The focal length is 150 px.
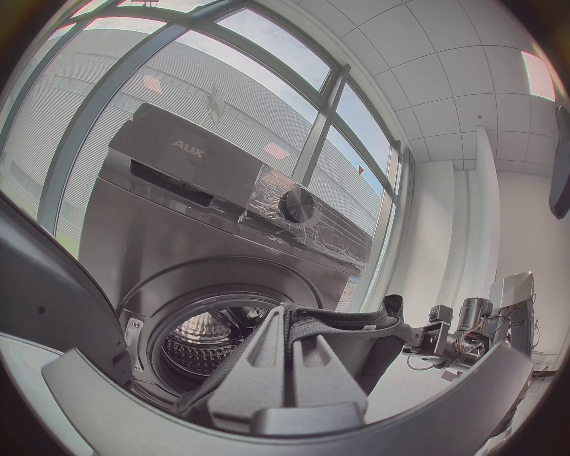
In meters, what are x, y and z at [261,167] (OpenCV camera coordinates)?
(-0.037, -0.094, 0.228)

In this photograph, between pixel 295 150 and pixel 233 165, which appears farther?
pixel 295 150

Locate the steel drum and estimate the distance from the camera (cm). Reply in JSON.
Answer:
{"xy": [202, 338], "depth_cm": 47.5}

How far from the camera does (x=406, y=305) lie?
1.65 meters

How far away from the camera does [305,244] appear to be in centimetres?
27.6

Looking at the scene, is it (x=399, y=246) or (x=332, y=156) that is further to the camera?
(x=399, y=246)

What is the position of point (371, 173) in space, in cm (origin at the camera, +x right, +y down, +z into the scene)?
(111.4, -70.3, 176.4)

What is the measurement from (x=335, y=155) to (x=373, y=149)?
86.1 centimetres

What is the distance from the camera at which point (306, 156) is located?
3.700ft

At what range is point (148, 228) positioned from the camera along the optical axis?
156mm

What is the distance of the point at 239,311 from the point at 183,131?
0.59 meters

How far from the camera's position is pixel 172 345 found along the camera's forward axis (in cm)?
38.2

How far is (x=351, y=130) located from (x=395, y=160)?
48.66 inches

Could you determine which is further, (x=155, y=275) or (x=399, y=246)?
(x=399, y=246)

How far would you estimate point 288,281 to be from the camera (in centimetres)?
28.4

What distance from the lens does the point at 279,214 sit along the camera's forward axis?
24.0 centimetres

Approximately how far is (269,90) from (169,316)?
1.48 metres

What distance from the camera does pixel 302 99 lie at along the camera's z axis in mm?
1142
